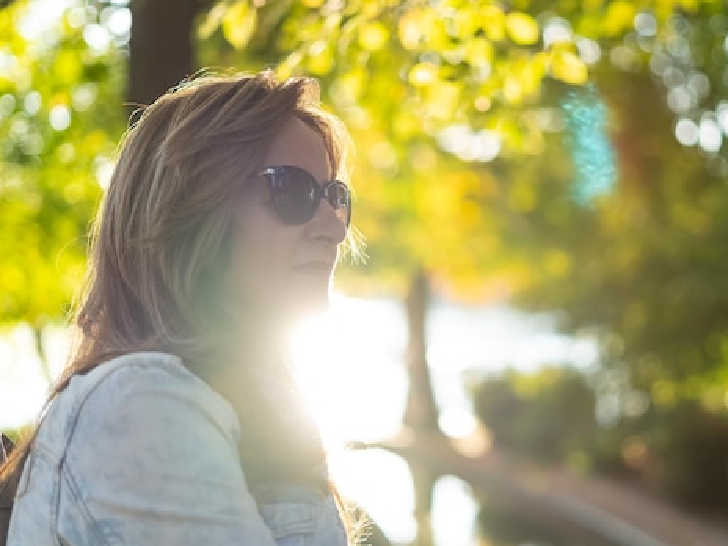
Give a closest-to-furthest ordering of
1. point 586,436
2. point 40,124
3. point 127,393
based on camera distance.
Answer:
point 127,393
point 40,124
point 586,436

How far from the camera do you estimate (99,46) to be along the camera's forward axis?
7440mm

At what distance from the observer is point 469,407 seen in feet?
77.7

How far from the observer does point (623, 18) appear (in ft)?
21.1

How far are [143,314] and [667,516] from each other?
14.5 meters

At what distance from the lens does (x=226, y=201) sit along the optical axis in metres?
1.77

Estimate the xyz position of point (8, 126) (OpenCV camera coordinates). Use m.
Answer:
(-2.29, -0.94, 8.35)

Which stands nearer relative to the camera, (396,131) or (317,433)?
(317,433)

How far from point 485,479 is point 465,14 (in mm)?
15307

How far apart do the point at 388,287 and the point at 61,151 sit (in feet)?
69.3

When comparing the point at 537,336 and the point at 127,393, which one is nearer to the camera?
the point at 127,393

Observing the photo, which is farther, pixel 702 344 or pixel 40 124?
pixel 702 344

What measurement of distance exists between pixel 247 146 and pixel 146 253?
203mm

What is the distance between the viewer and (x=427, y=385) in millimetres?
24429

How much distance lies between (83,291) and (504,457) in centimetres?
1906

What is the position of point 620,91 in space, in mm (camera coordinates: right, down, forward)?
(3121, -2206, 15504)

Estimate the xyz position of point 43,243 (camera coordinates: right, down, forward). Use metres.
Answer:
(-2.35, -0.21, 9.51)

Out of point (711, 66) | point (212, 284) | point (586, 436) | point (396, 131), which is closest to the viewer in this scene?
point (212, 284)

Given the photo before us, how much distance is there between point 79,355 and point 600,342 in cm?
1531

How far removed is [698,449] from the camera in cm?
1561

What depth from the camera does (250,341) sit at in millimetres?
1766

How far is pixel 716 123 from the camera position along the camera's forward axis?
14442mm

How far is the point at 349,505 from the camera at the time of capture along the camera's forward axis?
7.19ft
